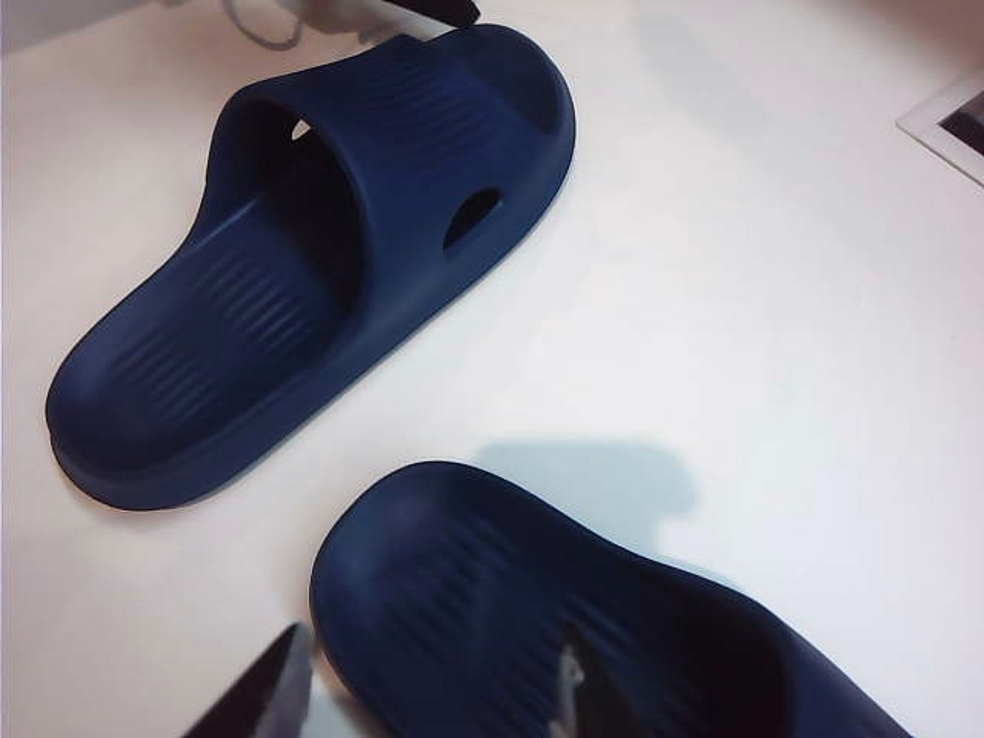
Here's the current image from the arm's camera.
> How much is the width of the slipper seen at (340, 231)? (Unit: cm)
11.4 cm
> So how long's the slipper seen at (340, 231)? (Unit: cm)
27.5 cm
